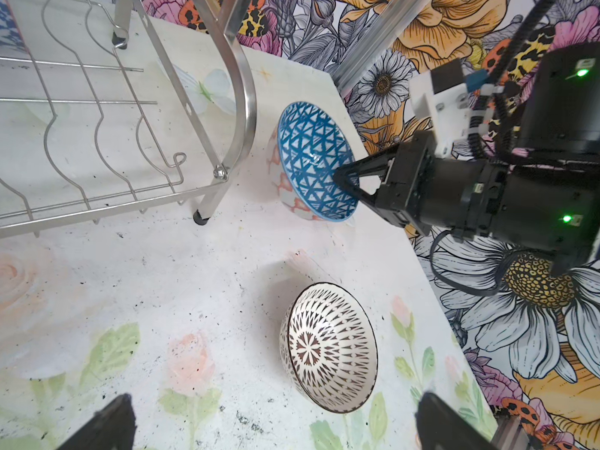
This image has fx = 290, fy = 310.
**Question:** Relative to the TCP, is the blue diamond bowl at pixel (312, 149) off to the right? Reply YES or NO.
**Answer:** YES

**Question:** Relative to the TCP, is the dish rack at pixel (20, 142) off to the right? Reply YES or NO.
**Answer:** NO

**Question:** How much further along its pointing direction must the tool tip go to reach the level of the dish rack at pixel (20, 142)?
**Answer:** about 0.20 m

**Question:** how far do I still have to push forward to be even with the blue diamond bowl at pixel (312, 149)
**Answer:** about 0.27 m

